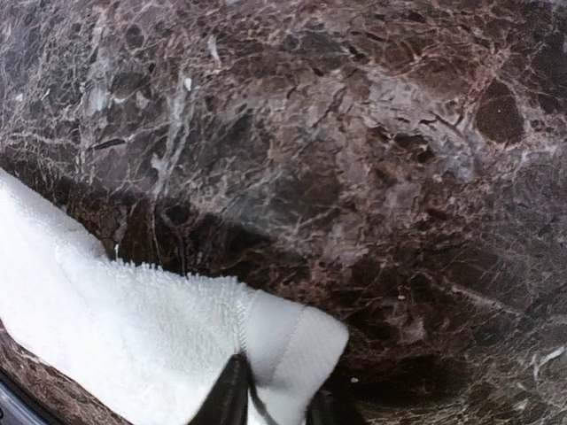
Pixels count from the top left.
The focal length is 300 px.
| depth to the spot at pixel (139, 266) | 106 mm |
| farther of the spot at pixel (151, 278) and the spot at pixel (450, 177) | the spot at pixel (151, 278) |
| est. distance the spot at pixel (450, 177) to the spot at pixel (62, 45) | 157 mm |
